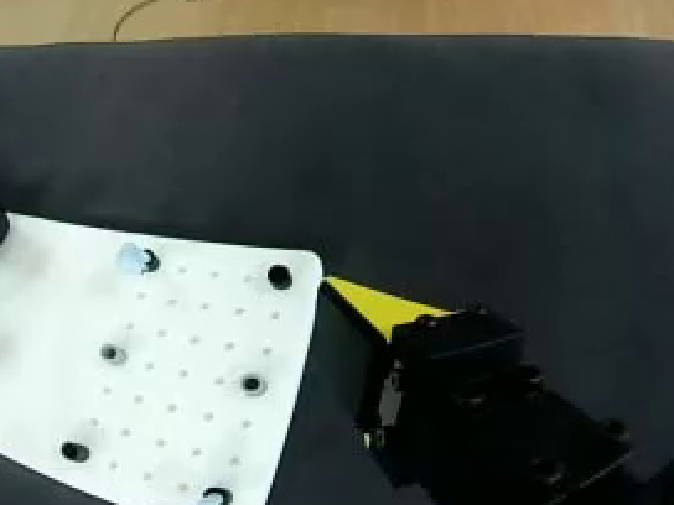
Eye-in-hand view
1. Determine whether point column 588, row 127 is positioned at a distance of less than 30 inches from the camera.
yes
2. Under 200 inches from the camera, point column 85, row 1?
yes
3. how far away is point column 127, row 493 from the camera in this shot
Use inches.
9.4 inches
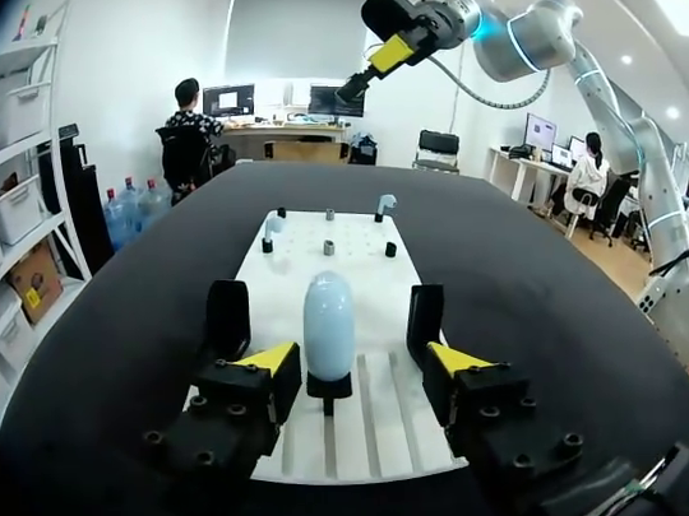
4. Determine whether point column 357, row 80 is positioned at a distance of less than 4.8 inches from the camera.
no
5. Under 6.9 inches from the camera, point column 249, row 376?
yes
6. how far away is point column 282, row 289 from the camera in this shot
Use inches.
8.3 inches
